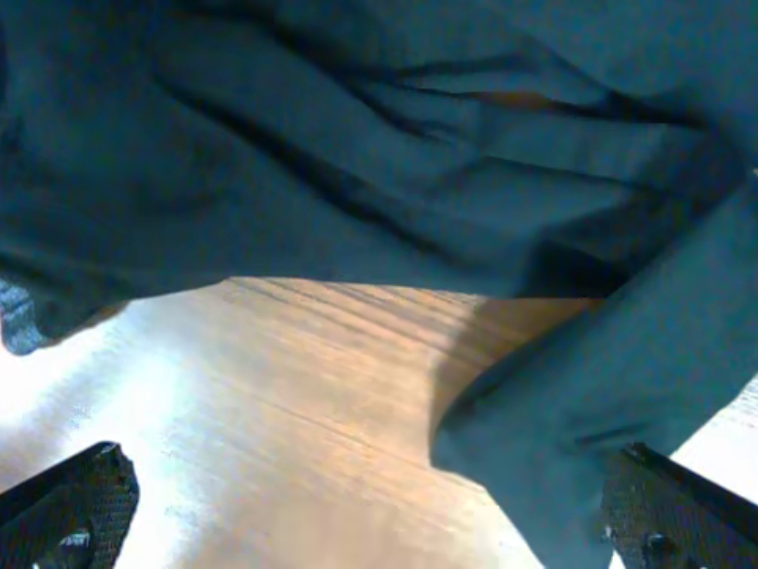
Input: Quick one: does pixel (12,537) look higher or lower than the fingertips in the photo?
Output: Lower.
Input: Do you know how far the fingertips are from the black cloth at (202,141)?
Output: Approximately 25.3 cm.
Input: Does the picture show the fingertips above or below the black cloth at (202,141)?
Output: Below.
